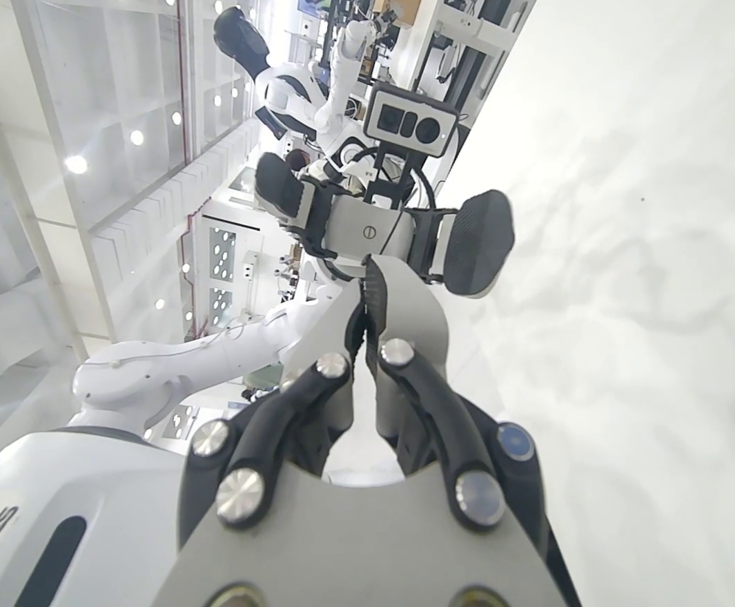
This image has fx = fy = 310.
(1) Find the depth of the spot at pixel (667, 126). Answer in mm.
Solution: 178
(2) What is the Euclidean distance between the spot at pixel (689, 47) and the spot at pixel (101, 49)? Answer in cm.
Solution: 490.2
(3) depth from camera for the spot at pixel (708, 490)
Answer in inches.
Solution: 5.7
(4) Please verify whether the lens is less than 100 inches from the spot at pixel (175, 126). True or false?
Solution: false
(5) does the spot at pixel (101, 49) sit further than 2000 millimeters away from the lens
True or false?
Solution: true
